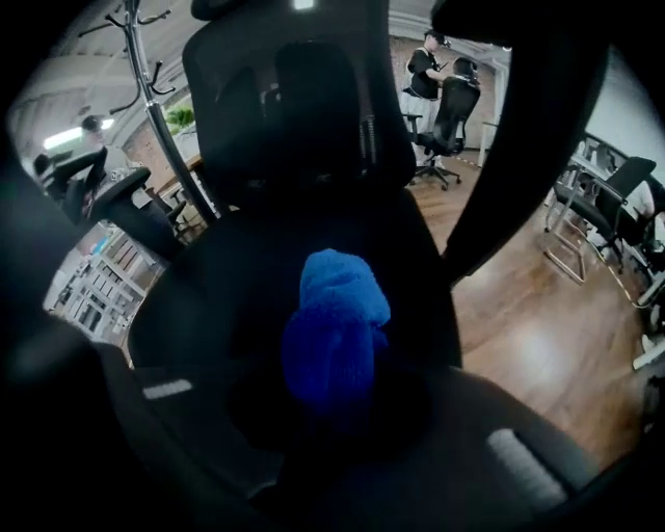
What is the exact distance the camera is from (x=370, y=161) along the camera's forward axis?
0.257 metres

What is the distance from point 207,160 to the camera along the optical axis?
265 mm

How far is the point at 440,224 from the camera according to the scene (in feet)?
3.333

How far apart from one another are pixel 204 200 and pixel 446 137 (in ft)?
6.478

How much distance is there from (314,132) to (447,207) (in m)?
1.394

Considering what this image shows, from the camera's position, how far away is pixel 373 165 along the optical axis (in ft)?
0.858

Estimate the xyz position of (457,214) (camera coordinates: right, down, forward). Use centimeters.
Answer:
(102.4, -41.5, 106.7)

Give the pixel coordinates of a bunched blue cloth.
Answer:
[335, 330]

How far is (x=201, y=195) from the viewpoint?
432 millimetres

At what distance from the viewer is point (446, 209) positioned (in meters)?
1.127

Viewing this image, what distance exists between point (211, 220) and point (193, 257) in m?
0.304

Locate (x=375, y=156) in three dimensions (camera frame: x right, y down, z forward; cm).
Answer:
(7.6, -19.9, 24.9)

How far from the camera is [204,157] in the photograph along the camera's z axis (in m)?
0.259

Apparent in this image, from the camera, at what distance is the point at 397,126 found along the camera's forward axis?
204 millimetres
